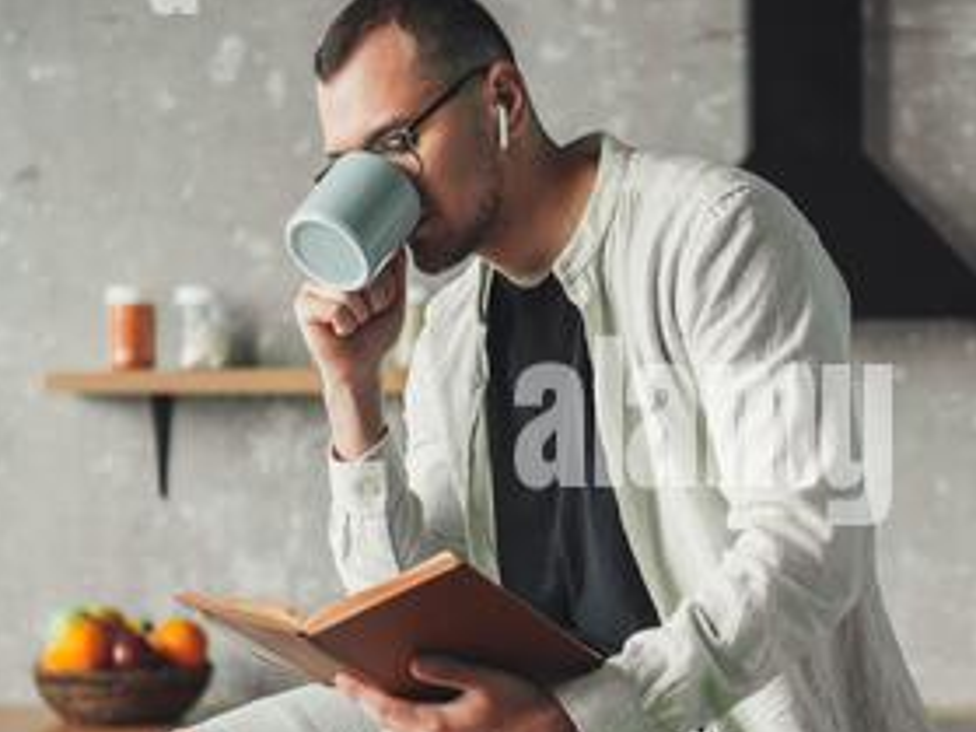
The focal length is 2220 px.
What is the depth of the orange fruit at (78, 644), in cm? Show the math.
Edges: (41, 647), (110, 647)
True size ≈ 10.0 cm
Size in pixels = 110 − 41 = 69 px
Distance from the camera = focal length × true size / size in pixels = 2220 × 10.0 / 69 = 321.7 cm
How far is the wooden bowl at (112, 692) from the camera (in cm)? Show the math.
Edges: (36, 689), (209, 685)
True size ≈ 25.2 cm
Size in pixels = √((209 − 36)² + (689 − 685)²) = 173 px
Distance from the camera = focal length × true size / size in pixels = 2220 × 25.2 / 173 = 323.4 cm
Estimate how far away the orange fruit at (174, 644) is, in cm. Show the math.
Edges: (146, 641), (209, 641)
True size ≈ 9.2 cm
Size in pixels = 209 − 146 = 63 px
Distance from the camera = focal length × true size / size in pixels = 2220 × 9.2 / 63 = 324.2 cm
